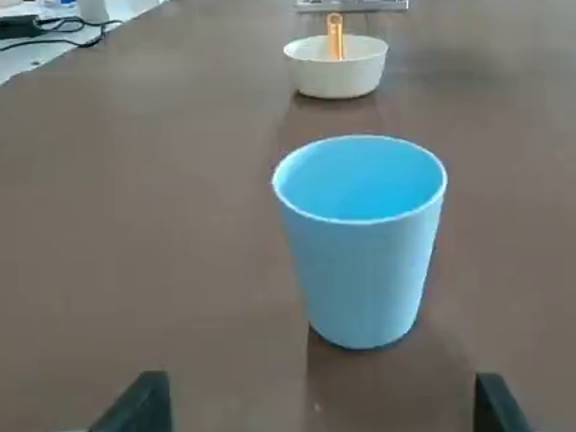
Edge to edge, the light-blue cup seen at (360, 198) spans 6.5 cm.
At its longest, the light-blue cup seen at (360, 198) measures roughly 10.1 cm.
